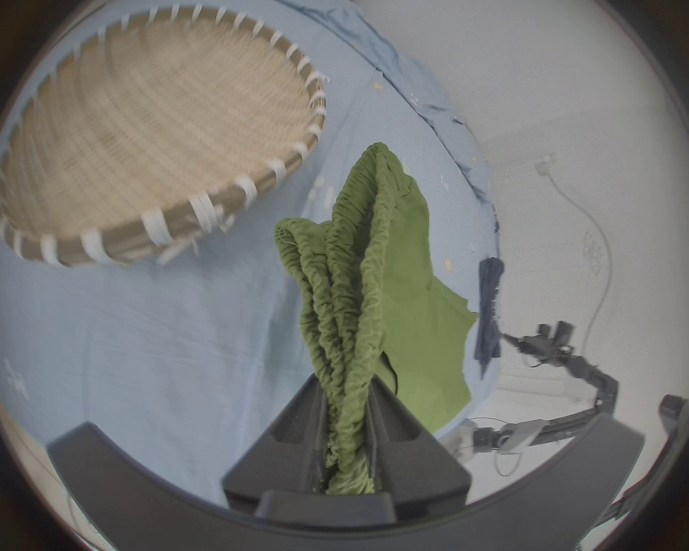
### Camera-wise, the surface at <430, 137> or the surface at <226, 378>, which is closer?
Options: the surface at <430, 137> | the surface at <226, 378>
the surface at <226, 378>

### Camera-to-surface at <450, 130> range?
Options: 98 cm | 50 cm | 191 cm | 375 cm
50 cm

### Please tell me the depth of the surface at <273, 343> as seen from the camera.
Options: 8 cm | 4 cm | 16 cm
16 cm

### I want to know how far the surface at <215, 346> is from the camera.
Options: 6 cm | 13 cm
13 cm

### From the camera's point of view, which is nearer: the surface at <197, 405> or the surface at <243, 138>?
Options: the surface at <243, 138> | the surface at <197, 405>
the surface at <197, 405>

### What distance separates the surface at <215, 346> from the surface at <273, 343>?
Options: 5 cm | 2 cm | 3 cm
5 cm

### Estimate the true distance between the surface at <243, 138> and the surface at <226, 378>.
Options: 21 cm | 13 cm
21 cm

